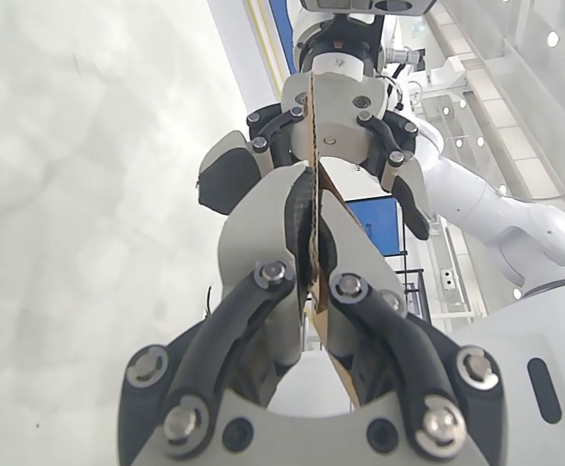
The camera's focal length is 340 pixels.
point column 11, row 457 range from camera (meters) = 0.210
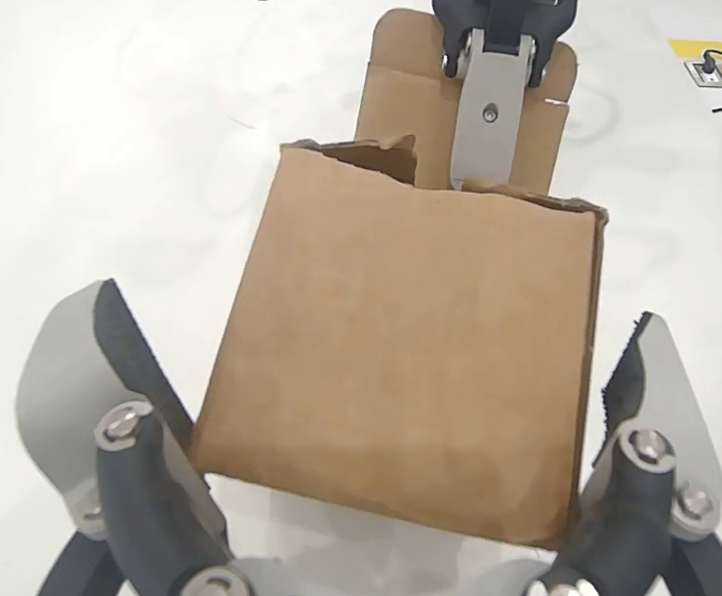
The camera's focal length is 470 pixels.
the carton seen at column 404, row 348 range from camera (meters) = 0.104
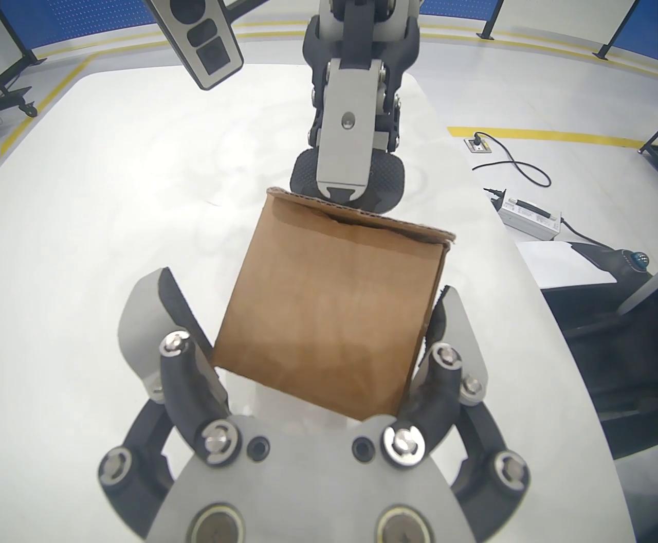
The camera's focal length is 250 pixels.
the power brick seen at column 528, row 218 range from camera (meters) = 0.959
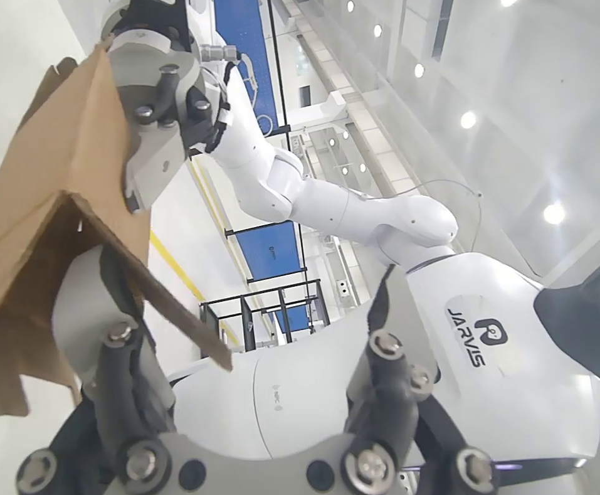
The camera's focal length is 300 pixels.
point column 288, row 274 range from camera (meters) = 5.160
